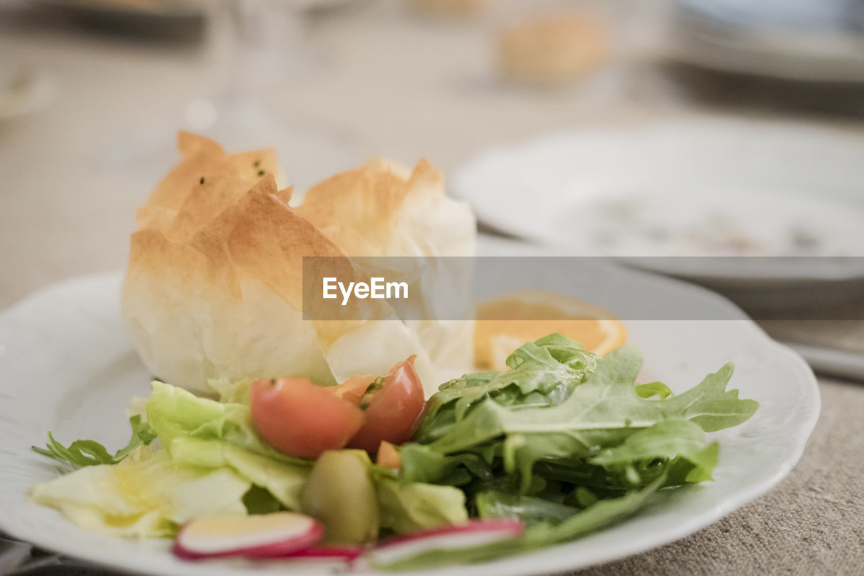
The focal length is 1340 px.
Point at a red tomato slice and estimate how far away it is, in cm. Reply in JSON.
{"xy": [302, 416], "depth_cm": 36.3}
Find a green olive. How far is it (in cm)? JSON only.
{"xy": [343, 498], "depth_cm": 34.9}
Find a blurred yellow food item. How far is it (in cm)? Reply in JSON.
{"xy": [540, 323], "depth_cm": 48.4}
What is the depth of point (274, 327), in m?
0.429
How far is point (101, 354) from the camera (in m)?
0.480
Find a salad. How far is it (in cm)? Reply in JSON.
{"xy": [398, 458], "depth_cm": 36.4}
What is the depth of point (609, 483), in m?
0.370
